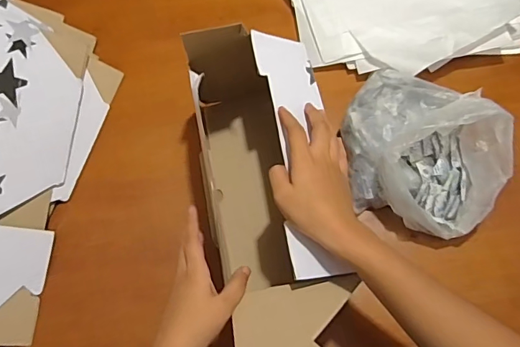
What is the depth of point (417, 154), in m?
0.50
